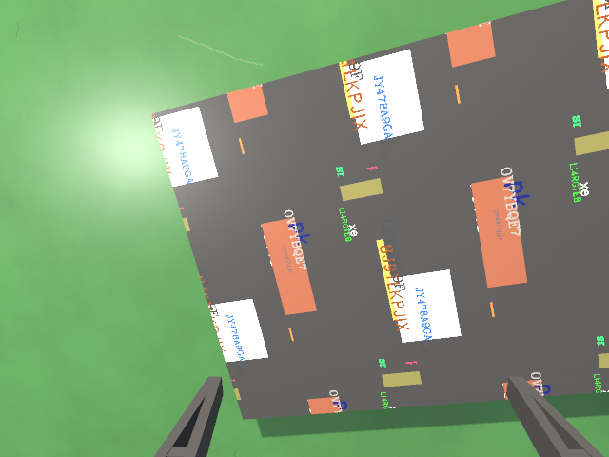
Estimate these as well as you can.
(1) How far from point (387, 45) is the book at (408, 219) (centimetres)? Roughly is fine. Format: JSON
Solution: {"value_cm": 8}
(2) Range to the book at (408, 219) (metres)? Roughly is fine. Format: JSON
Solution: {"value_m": 0.21}
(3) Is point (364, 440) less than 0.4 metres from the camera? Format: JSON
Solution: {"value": true}
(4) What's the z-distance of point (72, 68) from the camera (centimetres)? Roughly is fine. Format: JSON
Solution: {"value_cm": 24}
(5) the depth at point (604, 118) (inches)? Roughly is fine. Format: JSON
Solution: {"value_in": 7}
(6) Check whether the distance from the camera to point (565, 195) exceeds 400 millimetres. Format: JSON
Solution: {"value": false}
